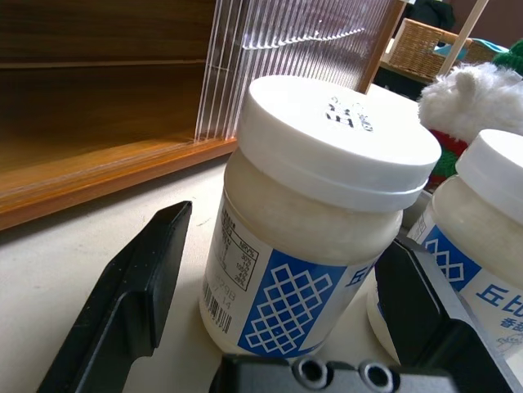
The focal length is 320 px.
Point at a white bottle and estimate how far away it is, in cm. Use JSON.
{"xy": [322, 180], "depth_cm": 7.1}
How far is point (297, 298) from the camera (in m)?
0.094
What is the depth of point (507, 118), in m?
0.180
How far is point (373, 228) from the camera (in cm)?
8.2
